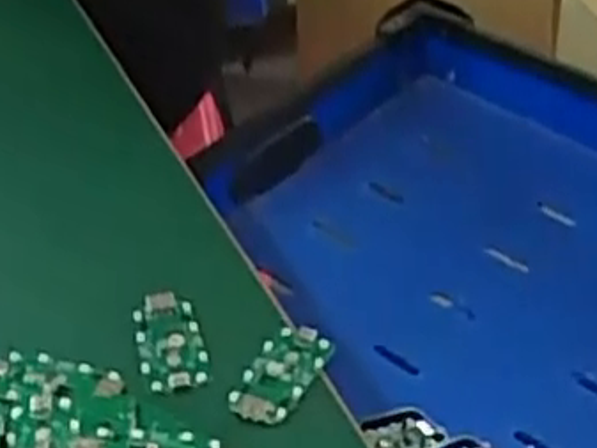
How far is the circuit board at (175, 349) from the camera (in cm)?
56.1
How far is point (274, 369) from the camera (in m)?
0.55
